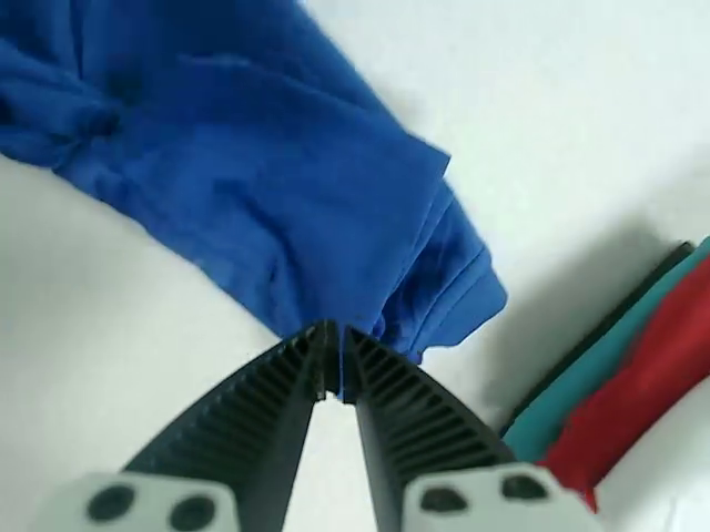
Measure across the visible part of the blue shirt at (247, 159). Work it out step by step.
True size ≈ 10.4 cm
Opposite edges: (183, 257), (327, 39)
Size in the image = √((327 − 183)² + (257 − 39)²) = 261 px
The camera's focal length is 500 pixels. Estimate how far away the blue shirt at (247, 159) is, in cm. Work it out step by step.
Distance = focal length × true size / size in the image = 500 × 10.4 / 261 = 19.9 cm
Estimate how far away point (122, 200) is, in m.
0.196
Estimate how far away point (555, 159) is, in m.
0.225
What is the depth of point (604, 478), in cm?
18.3
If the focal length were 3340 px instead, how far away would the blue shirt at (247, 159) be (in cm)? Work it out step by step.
Distance = focal length × true size / size in the image = 3340 × 10.4 / 261 = 133.1 cm
